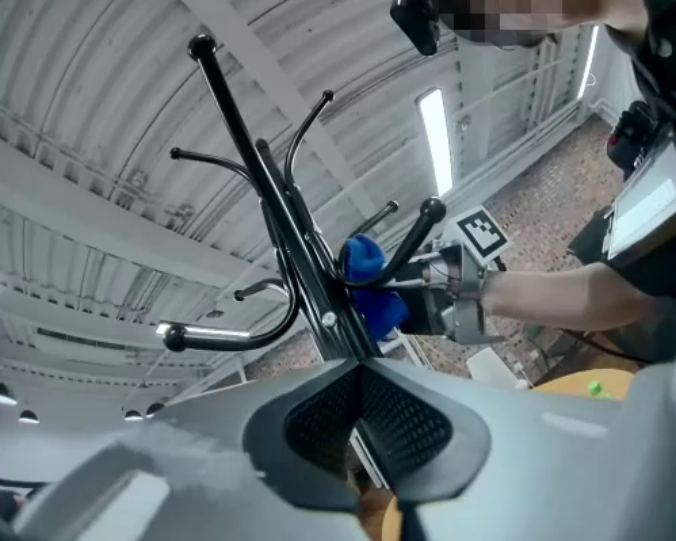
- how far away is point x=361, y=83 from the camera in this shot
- 129.2 cm
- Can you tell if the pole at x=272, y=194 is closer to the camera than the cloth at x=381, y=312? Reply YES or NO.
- YES
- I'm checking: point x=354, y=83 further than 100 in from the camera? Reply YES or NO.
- NO
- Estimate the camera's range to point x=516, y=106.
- 175.8 cm
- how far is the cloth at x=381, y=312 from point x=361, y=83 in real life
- 192.0 cm
